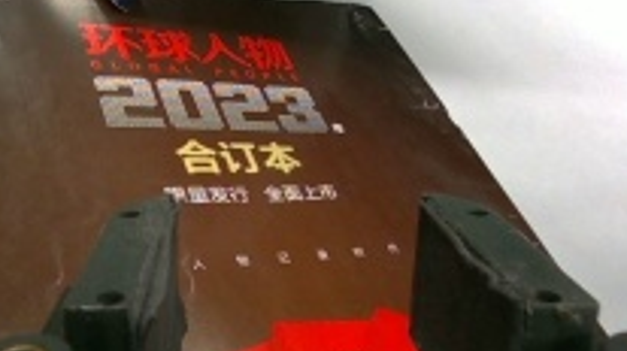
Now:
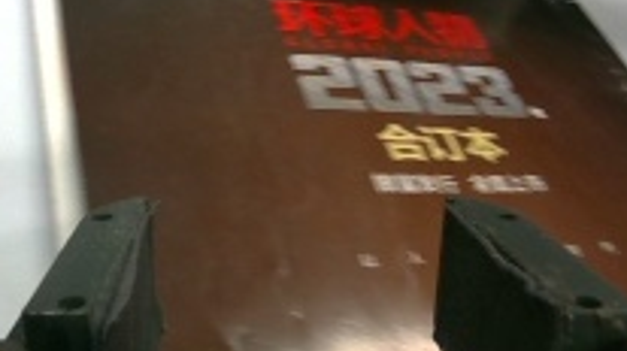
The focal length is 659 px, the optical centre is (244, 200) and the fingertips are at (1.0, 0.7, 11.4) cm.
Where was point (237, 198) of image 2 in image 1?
[20, 211]
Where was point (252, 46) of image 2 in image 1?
[54, 69]
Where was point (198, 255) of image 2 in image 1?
out of view
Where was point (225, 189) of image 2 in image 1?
[9, 203]
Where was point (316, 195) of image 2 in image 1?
[103, 207]
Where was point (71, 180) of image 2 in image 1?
out of view
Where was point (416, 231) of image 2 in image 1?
[201, 239]
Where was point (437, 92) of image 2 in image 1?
[240, 110]
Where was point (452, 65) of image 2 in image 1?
[259, 85]
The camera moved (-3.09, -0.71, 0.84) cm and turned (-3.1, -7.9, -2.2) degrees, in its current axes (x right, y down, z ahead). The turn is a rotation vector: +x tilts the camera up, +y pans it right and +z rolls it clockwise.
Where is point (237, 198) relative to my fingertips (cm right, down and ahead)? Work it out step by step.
Match in image 1: (20, 211)
Lens distortion: small
Corrected for the turn = (20, 211) rotated by (3.1, 7.9, 2.2) degrees = (118, 169)
Parallax in x = 118 - 237 = -119 px
Pixels from centre = 118 - 244 = -126 px
Depth = (focal length · move right - pixels from centre · move ahead) / parallax = (659 · (-3.09) - (-126) · 0.84) / (-119) = (-2036.31 - (-105.84)) / (-119) = -1930.47 / (-119) = 16.2 cm
Right of the camera = (x - centre x) · depth / focal length = (237 - 244) · 16.2 / 659 = -0.2 cm
Down from the camera = (y - centre y) · depth / focal length = (198 - 200) · 16.2 / 659 = 0.0 cm
From the fingertips = (right, down, depth) - fingertips = (-0.2, 0.0, 16.2) - (1.0, 0.7, 11.4) = (-1.2, -0.7, 4.8) cm
Between the fingers? no
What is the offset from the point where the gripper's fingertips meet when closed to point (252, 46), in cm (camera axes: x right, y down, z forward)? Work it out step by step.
Match in image 1: (54, 69)
Lens distortion: small
Corrected for the turn = (54, 69) rotated by (3.1, 7.9, 2.2) degrees = (153, 30)
Parallax in x = 153 - 252 = -99 px
Pixels from centre = 153 - 244 = -91 px
Depth = (focal length · move right - pixels from centre · move ahead) / parallax = (659 · (-3.09) - (-91) · 0.84) / (-99) = (-2036.31 - (-76.44)) / (-99) = -1959.87 / (-99) = 19.8 cm
Right of the camera = (x - centre x) · depth / focal length = (252 - 244) · 19.8 / 659 = 0.2 cm
Down from the camera = (y - centre y) · depth / focal length = (46 - 200) · 19.8 / 659 = -4.6 cm
From the fingertips = (right, down, depth) - fingertips = (0.2, -4.6, 19.8) - (1.0, 0.7, 11.4) = (-0.8, -5.3, 8.4) cm
Between the fingers? no
